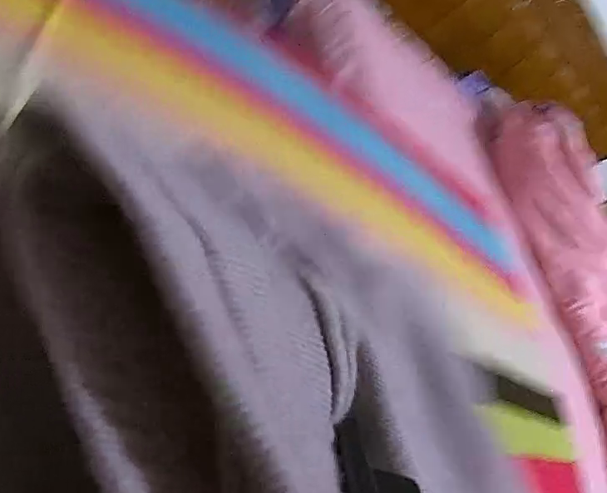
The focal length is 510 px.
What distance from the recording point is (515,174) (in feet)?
4.112

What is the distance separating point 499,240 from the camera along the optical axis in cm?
68.0

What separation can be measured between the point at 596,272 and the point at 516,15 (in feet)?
2.985

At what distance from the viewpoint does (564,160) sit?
128.2 cm

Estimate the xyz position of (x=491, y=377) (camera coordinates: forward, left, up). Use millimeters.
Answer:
(439, -173, -116)

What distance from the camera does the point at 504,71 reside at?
1.664m

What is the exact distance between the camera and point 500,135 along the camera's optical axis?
4.512ft

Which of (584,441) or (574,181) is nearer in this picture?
(584,441)

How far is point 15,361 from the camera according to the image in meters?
0.159

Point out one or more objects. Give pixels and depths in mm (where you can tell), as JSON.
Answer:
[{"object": "lilac knit pants", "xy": [161, 396]}, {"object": "striped bedspread", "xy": [211, 81], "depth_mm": 353}]

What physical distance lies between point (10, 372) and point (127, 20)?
26.0 cm

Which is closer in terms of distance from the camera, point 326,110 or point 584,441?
point 326,110

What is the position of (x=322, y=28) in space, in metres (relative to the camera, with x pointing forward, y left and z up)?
(1.069, -0.043, 0.483)

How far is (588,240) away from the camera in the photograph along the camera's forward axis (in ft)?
3.799

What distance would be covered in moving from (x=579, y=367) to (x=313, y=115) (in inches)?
37.84

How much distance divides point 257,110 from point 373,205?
0.418 ft

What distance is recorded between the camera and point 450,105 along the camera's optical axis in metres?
1.343

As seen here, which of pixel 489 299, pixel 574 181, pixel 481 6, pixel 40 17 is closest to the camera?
pixel 40 17
